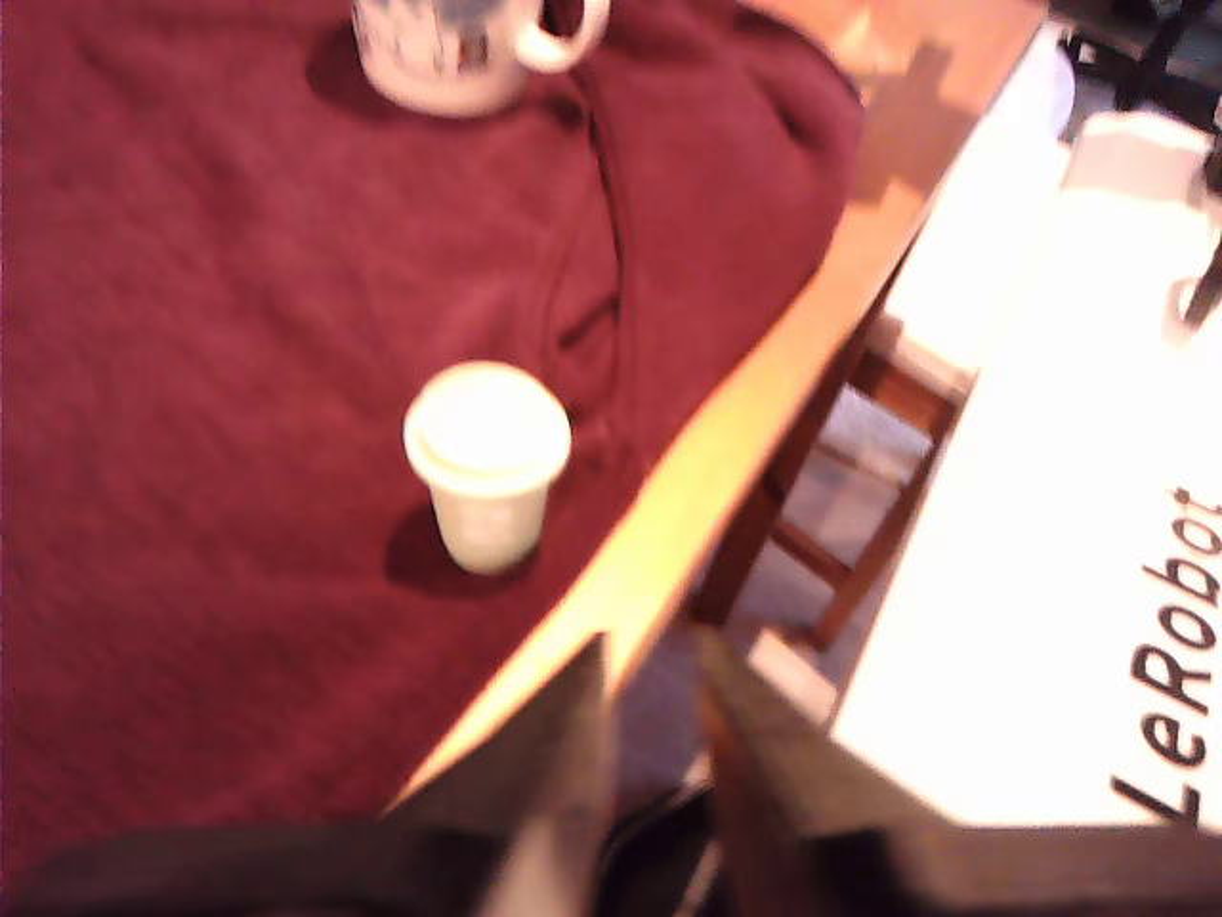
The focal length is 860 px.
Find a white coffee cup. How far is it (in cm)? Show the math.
Location: (455, 58)
Opposite edges: (361, 58), (581, 58)
Size in pixels = 581 - 361 = 220 px
True size ~ 8.8 cm
Distance from the camera = focal length * true size / size in pixels = 860 * 8.8 / 220 = 34.4 cm
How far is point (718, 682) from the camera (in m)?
0.108
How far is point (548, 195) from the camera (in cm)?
31.5
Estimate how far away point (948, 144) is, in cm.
40.5
